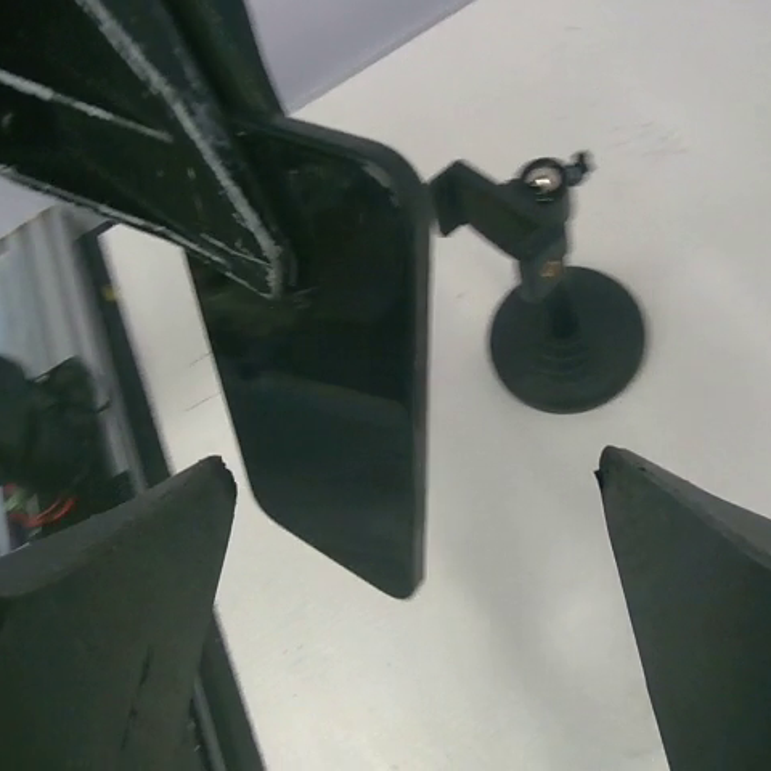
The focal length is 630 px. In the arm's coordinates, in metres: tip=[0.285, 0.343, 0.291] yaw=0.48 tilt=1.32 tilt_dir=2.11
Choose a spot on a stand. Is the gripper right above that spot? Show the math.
Stand: pixel (569, 330)
Spot straight below the gripper: (422, 474)
Offset right in the picture ≈ 0.041 m
Offset up in the picture ≈ 0.175 m
Picture right, in the arm's axes = (cos(yaw), sin(yaw)) = (cos(0.48), sin(0.48)) = (0.887, 0.462)
Picture up, in the arm's axes = (-sin(yaw), cos(yaw)) = (-0.462, 0.887)
Move = offset right · picture right + offset up · picture up = 0.041 · (0.887, 0.462) + 0.175 · (-0.462, 0.887) = (-0.044, 0.174) m
Goal = tip + move = (0.285, 0.343) + (-0.044, 0.174) = (0.241, 0.517) m
Distance to move = √((-0.044)² + 0.174²) = 0.179 m
Lined up (within 0.02 m)? 0.179 ≥ 0.02, so no
